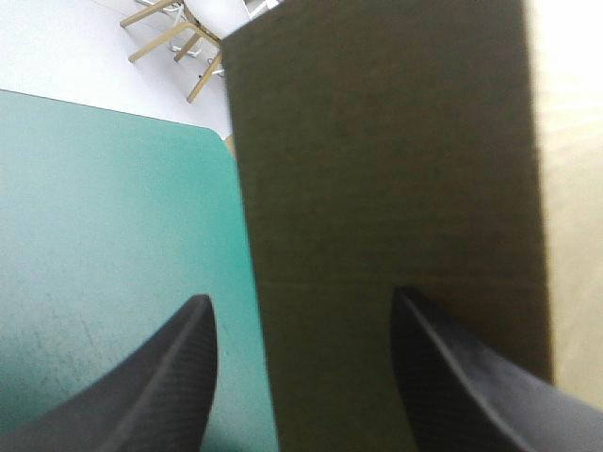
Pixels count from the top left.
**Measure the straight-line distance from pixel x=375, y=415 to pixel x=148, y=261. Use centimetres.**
Approx. 48.5 centimetres.

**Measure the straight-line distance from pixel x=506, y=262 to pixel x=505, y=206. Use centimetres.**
Approx. 1.2 centimetres.

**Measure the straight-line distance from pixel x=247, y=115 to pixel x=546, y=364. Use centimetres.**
Approx. 10.4 centimetres.

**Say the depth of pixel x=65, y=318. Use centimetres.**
Approx. 43.9 centimetres.

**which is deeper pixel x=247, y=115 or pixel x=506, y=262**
Pixel x=247, y=115.

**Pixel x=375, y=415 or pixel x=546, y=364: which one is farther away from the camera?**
Pixel x=375, y=415.

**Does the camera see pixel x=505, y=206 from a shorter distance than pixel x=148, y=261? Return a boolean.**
True

